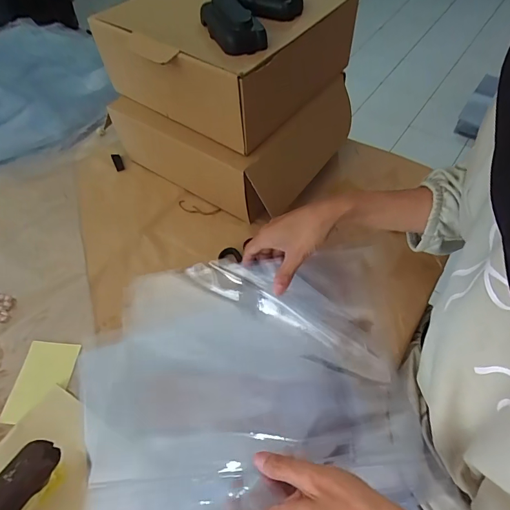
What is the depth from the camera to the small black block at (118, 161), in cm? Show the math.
Edges: (115, 153), (121, 171)
Physical size across the line of sight ≈ 3.2 cm
Apparent size = √((121 - 115)² + (171 - 153)²) = 19 px
Focal length ≈ 370 px
Distance = focal length × physical size / apparent size = 370 × 3.2 / 19 = 62.3 cm
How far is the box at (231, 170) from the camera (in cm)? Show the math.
Edges: (119, 139), (350, 115)
Physical size across the line of sight ≈ 37.1 cm
Apparent size = √((350 - 119)² + (139 - 115)²) = 232 px
Distance = focal length × physical size / apparent size = 370 × 37.1 / 232 = 59.2 cm
